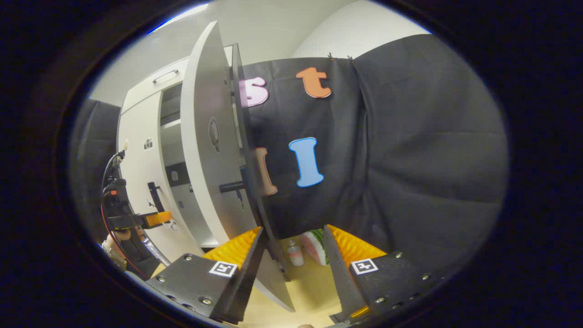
- camera range to the spot at x=409, y=119: 18in
- the spot at x=289, y=131 depth: 27in
- measured depth of the spot at x=272, y=150: 27in
- larger camera distance the spot at x=291, y=236 or the black cloth wall located at x=410, y=159: the spot at x=291, y=236
- camera range to the spot at x=375, y=121: 26in
- the black cloth wall located at x=410, y=159 → the spot at x=272, y=150 length: 26in
- the spot at x=267, y=70 depth value: 26in
